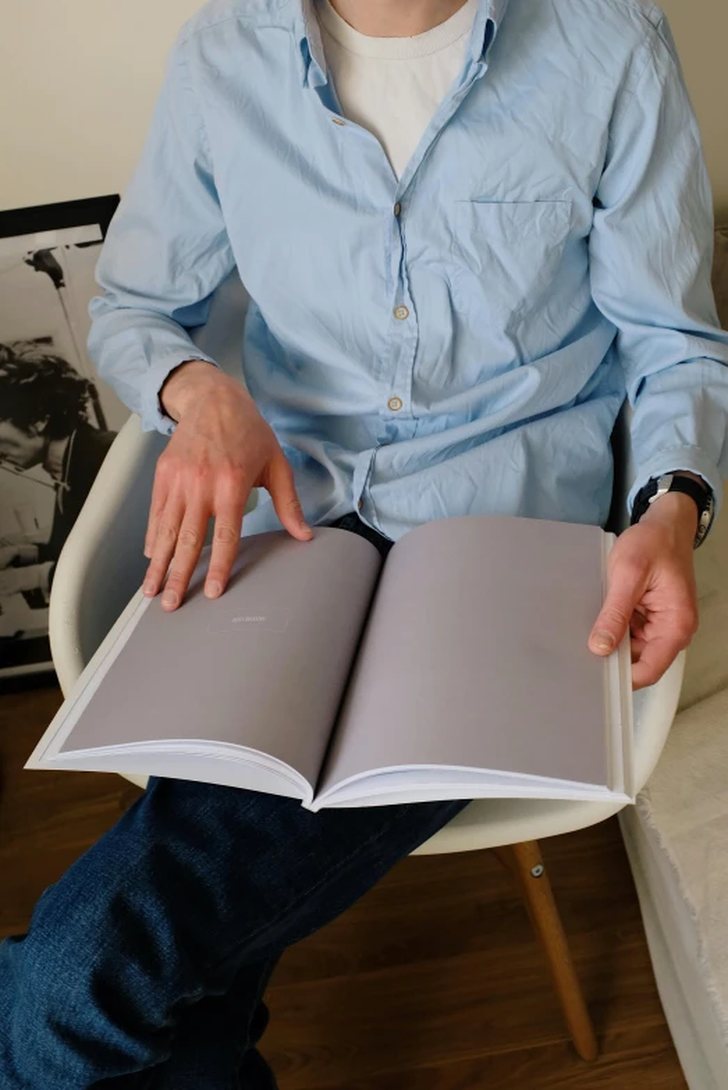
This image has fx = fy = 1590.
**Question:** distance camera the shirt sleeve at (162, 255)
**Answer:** approximately 144.3 centimeters

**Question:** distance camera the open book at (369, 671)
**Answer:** approximately 121.9 centimeters

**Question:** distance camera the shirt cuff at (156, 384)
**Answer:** approximately 137.4 centimeters

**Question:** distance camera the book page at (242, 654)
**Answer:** approximately 121.3 centimeters

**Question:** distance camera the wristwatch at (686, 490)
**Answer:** approximately 127.7 centimeters

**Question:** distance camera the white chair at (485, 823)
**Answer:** approximately 130.1 centimeters

